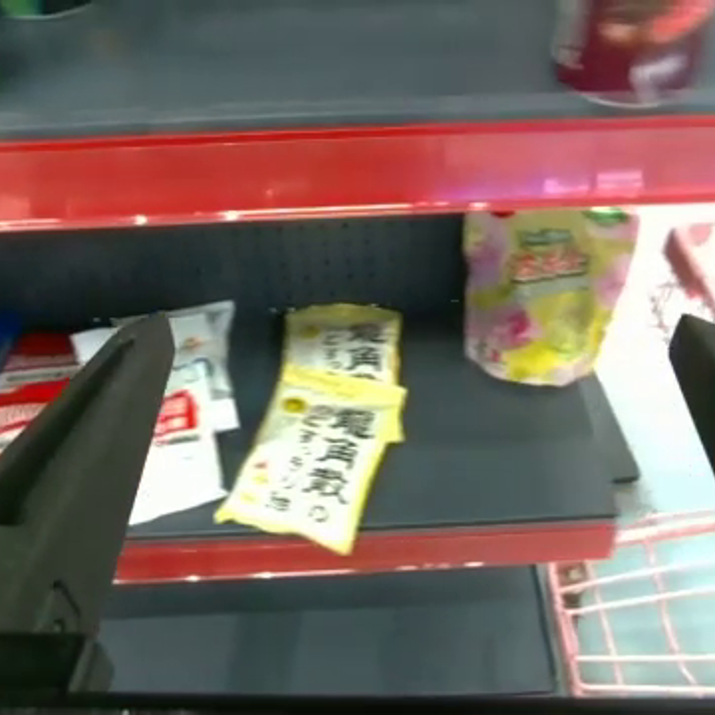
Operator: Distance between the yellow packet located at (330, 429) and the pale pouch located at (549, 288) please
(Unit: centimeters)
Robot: 26.1 cm
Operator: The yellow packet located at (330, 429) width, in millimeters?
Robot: 122 mm
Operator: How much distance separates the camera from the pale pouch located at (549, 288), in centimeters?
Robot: 66.0 cm
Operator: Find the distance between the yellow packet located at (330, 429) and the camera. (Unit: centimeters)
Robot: 65.5 cm
